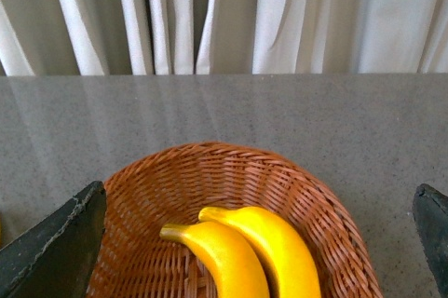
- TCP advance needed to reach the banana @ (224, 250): 0.117 m
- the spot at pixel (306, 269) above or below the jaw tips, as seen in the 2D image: below
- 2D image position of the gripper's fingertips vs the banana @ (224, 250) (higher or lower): higher
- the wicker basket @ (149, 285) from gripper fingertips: 0.249 m
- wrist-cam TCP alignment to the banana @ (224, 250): 0.012 m to the left; 0.167 m down
